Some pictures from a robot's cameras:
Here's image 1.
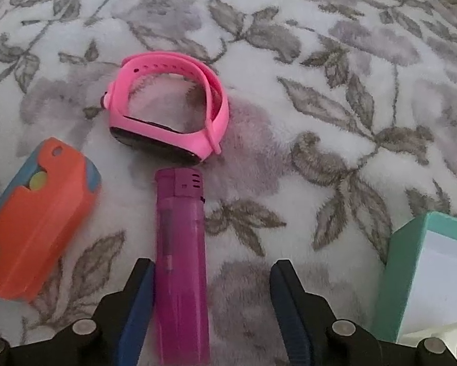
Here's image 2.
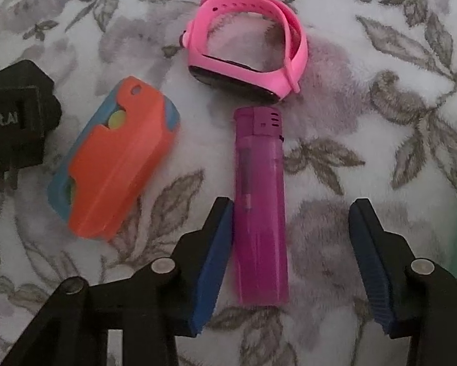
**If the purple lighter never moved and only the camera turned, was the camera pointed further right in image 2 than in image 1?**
no

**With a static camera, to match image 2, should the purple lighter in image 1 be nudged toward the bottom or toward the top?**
toward the top

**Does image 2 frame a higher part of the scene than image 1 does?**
no

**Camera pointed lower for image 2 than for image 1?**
yes

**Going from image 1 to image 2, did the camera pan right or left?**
left

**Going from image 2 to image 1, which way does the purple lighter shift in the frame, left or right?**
left

